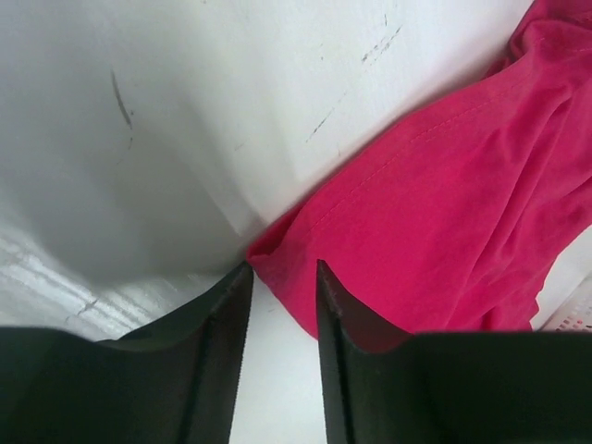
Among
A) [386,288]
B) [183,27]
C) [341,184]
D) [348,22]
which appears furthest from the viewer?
[386,288]

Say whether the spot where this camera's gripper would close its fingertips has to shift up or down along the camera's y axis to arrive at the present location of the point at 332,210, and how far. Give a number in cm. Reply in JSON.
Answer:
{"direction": "up", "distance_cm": 2.3}

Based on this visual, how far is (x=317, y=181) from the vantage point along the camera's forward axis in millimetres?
150

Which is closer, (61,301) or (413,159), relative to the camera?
(61,301)

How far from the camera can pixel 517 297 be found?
1.093ft

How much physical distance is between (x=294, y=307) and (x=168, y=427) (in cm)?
11.9

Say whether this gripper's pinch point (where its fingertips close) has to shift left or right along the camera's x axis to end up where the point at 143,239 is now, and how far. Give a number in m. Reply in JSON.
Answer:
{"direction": "left", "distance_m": 0.043}

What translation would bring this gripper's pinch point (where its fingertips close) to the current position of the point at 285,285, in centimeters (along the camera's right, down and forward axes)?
(0.1, 1.1, 1.6)

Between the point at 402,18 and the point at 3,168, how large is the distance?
0.14 metres

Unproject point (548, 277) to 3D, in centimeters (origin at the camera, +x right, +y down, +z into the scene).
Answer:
(32.6, 6.8, 46.4)

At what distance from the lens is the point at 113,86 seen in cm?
9.2

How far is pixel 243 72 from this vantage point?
110 mm

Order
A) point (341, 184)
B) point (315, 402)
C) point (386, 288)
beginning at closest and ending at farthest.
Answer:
1. point (341, 184)
2. point (386, 288)
3. point (315, 402)

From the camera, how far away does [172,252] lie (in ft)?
0.41

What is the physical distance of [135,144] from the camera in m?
0.10

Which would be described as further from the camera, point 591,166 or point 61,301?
point 591,166

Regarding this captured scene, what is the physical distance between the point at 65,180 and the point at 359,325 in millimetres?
85

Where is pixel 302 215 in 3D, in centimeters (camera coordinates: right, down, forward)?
(0.3, -0.4, 15.1)

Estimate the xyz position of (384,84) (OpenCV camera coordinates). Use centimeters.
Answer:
(3.5, -5.6, 14.5)

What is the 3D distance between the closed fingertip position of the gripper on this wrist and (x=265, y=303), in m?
0.03

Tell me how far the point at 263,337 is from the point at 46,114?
0.13 m

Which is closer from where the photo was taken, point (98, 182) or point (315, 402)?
point (98, 182)

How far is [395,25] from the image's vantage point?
134 millimetres

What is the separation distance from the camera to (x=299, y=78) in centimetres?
12.1

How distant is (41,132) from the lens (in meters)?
0.09

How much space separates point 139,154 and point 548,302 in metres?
0.63

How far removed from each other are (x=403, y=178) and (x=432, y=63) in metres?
0.05
